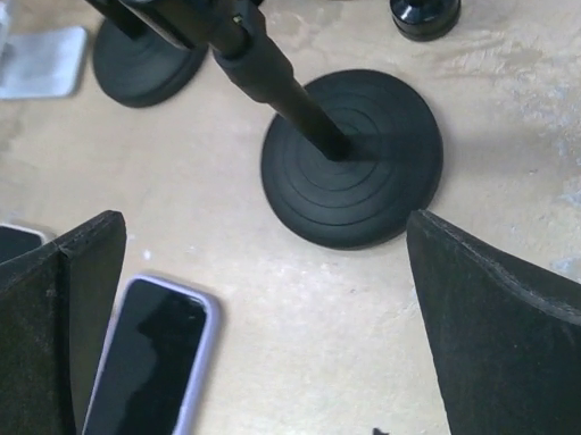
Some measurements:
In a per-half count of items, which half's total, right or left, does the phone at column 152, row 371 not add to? Right.
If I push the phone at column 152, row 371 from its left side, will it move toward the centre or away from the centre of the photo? Toward the centre.
